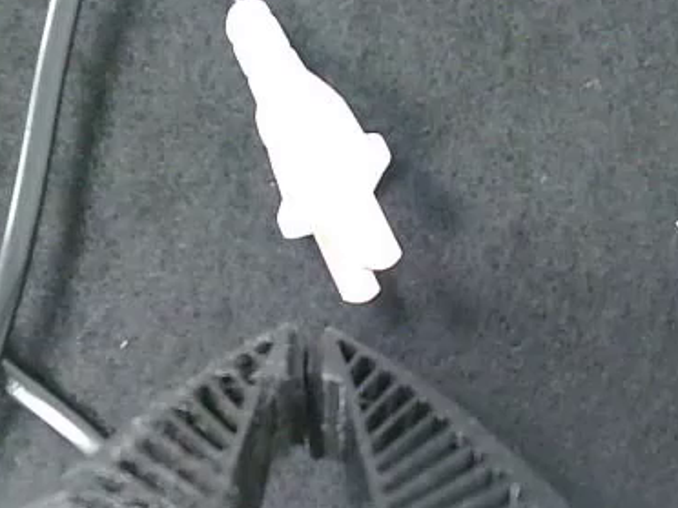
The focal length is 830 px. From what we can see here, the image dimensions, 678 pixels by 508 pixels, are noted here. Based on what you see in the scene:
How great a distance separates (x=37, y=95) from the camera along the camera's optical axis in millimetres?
142

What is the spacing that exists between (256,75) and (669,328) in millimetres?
77

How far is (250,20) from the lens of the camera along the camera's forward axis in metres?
0.137

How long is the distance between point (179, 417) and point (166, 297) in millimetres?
35

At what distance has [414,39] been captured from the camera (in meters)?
0.136

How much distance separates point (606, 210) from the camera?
0.131 meters

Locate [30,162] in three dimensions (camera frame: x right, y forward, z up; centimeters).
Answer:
(-5.2, 14.2, 1.5)

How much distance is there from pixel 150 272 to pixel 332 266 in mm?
33

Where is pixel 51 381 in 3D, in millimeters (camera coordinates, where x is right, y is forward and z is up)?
(-49, 143, -22)

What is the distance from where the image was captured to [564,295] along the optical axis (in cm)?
13.1

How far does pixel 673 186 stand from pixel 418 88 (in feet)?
0.143

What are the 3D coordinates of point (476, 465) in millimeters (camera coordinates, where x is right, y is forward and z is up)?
(17, 100, -26)

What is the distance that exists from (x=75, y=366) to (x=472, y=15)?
3.50 inches

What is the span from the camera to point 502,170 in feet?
0.437

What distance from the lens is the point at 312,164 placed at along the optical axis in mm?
127

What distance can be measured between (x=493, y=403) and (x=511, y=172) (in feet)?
0.122

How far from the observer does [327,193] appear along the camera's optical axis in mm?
127

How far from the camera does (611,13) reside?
0.433 ft
